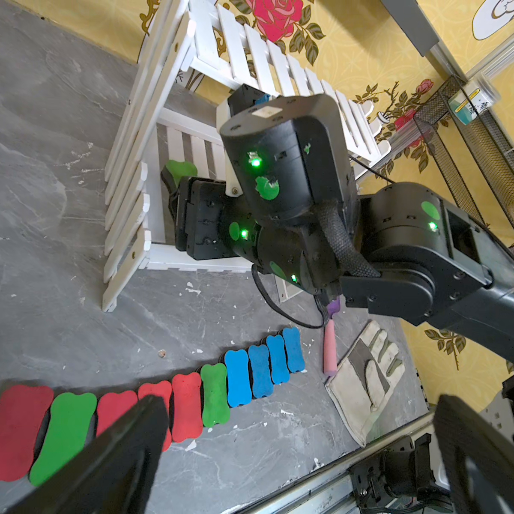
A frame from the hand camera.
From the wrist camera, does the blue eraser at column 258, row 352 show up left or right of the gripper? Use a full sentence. From the hand's current position, the blue eraser at column 258, row 352 is to the left.
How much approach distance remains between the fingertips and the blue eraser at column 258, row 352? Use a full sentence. Along where the gripper points, the separation between its tips and the blue eraser at column 258, row 352 is 10.8 inches.
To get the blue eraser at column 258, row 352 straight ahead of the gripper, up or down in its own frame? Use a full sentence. For pointing at the blue eraser at column 258, row 352, the required vertical shift in the gripper's own frame is down.
